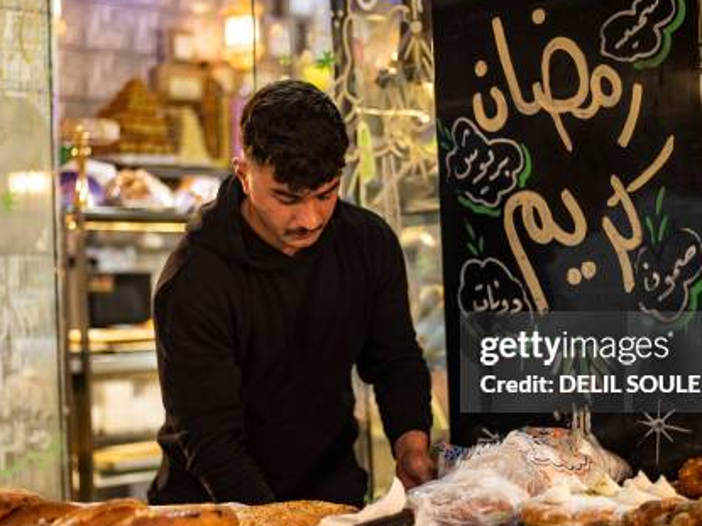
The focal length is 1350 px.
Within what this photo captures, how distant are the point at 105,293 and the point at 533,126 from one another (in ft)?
14.3

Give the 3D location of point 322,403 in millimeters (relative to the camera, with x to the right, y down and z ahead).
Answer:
(-69, 336, 3244)

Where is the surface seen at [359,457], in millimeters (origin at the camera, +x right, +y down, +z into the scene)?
(25, 564, 3931)

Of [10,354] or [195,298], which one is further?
[10,354]

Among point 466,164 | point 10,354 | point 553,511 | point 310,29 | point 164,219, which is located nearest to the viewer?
point 553,511

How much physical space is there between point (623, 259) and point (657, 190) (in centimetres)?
17

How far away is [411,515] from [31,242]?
3341mm

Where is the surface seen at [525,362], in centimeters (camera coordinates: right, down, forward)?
(41, 24, 320)

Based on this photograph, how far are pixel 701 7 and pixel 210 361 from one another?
1305mm

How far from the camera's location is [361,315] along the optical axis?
10.6 feet

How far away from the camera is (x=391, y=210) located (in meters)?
3.77

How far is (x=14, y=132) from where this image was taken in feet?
17.0

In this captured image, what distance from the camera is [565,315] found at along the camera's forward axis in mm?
3121

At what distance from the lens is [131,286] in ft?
23.9

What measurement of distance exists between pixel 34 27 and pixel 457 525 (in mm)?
3549

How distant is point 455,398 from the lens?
3.35 m

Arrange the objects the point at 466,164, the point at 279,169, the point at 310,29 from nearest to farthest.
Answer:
1. the point at 279,169
2. the point at 466,164
3. the point at 310,29

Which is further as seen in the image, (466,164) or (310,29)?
(310,29)

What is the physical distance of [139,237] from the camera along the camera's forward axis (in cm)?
749

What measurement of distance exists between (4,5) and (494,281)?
2.74 meters

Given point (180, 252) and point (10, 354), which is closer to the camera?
point (180, 252)

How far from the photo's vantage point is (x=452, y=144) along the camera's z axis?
132 inches

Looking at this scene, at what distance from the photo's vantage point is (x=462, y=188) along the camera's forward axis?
332 centimetres
